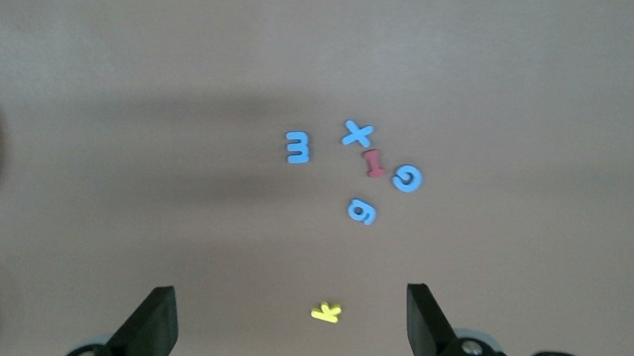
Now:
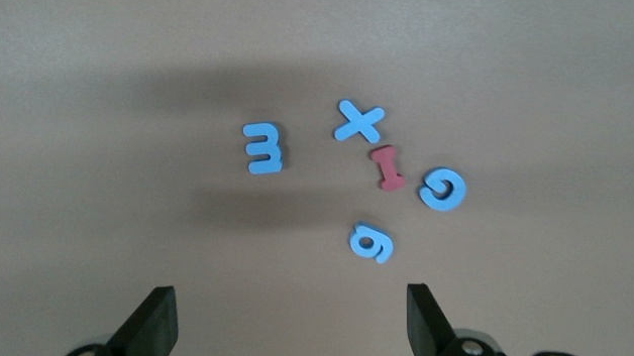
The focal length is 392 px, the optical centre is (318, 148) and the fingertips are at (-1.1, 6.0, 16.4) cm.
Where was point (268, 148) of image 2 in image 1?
[301, 147]
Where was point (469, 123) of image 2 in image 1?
[425, 138]
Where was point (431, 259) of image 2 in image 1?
[400, 224]
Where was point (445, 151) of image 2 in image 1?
[410, 154]
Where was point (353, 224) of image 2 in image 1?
[350, 198]
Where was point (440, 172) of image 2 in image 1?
[406, 168]
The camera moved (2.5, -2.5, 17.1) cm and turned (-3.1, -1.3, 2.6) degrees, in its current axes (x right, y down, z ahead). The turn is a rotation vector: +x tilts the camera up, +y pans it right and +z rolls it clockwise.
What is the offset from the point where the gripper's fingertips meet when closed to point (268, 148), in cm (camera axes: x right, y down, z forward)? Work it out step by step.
Same point in image 1: (301, 147)
Lens distortion: small
With the camera's turn undone = (301, 147) rotated by (3.1, 1.3, -2.6) degrees = (309, 126)
Shift in x = 309 - 268 = 41 px
Pixels from centre = 309 - 318 = -9 px
Depth = (focal length * move right - pixels from centre * move ahead) / shift = (392 * 2.5 - (-9) * 17.1) / 41 = (980 - (-153.9)) / 41 = 1133.9 / 41 = 27.7 cm
Right of the camera = (x - centre x) * depth / focal length = (268 - 318) * 27.7 / 392 = -3.5 cm
Down from the camera = (y - centre y) * depth / focal length = (148 - 148) * 27.7 / 392 = 0.0 cm
Offset = (right, down, depth) - fingertips = (-3.5, 0.0, 27.7) - (-1.1, 6.0, 16.4) = (-2.4, -6.0, 11.3) cm
Between the fingers? no
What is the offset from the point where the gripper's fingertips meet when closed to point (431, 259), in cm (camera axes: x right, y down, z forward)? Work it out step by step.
Same point in image 1: (400, 224)
Lens distortion: small
With the camera's turn undone = (400, 224) rotated by (3.1, 1.3, -2.6) degrees = (411, 199)
Shift in y = 199 - 259 = -60 px
Pixels from centre = 199 - 148 = 51 px
Depth = (focal length * move down - pixels from centre * move ahead) / shift = (392 * (-2.5) - 51 * 17.1) / (-60) = (-980 - 872.1) / (-60) = -1852.1 / (-60) = 30.9 cm
Right of the camera = (x - centre x) * depth / focal length = (431 - 318) * 30.9 / 392 = 8.9 cm
Down from the camera = (y - centre y) * depth / focal length = (259 - 148) * 30.9 / 392 = 8.7 cm
Offset = (right, down, depth) - fingertips = (8.9, 8.7, 30.9) - (-1.1, 6.0, 16.4) = (10.0, 2.7, 14.5) cm
Between the fingers? no
